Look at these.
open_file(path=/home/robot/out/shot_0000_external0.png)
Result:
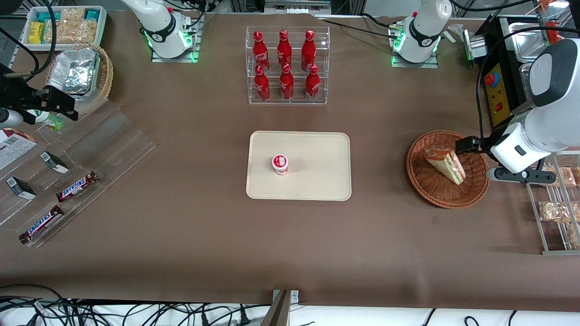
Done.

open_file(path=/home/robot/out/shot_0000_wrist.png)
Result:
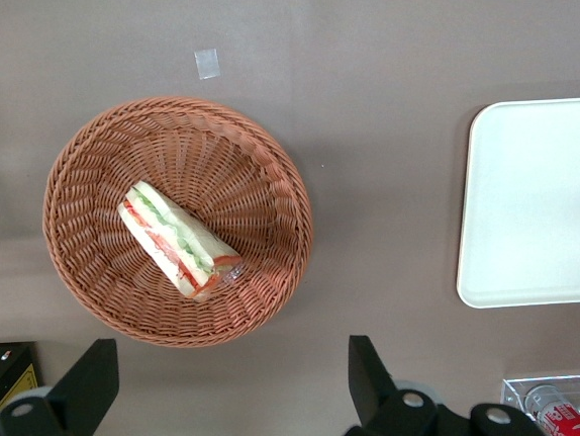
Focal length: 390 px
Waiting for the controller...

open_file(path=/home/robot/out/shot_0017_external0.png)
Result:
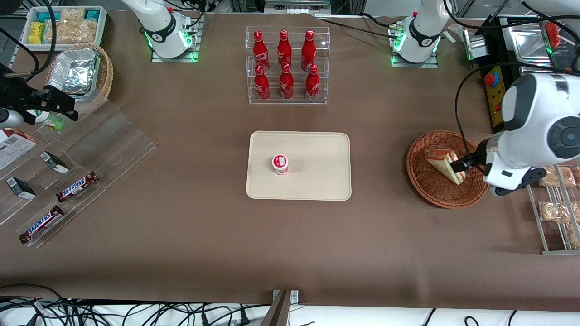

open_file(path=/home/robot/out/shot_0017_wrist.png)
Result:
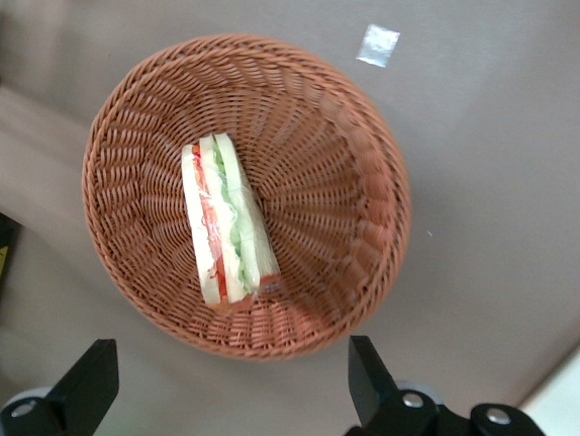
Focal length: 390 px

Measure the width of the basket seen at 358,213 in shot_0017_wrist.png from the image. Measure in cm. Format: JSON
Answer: {"value_cm": 29.1}
